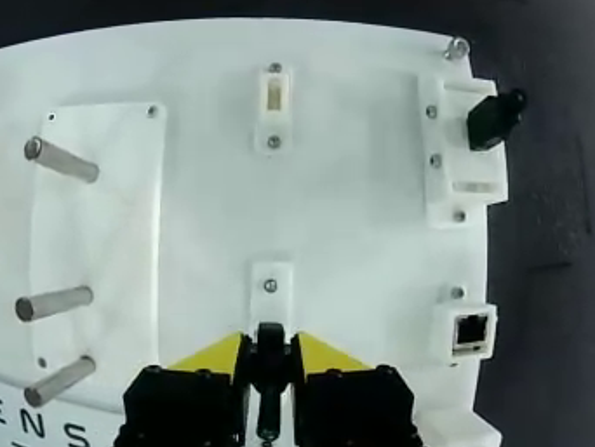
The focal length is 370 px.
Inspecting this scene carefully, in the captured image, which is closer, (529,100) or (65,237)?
(65,237)

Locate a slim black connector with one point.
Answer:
(267, 393)

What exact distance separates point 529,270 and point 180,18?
21.3 cm

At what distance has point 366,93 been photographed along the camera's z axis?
0.148 m

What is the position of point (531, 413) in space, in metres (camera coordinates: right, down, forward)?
(0.129, 0.106, 0.153)

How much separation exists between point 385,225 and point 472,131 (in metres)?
0.051

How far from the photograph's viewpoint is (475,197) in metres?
0.131

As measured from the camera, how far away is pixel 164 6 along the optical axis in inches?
6.03

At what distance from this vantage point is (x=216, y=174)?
0.142 meters

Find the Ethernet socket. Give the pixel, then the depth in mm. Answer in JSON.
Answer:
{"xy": [468, 329], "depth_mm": 129}

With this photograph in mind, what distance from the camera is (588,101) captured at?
167mm

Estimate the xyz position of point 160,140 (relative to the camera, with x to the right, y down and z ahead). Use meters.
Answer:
(-0.054, -0.033, 0.137)

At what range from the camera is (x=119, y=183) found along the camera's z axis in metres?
0.134

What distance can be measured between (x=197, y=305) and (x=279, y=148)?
70 mm

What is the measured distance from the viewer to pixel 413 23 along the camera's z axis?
0.161 m

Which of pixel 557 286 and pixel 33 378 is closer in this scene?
pixel 33 378

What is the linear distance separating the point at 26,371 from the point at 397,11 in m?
0.255

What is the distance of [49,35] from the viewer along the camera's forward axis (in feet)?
0.486
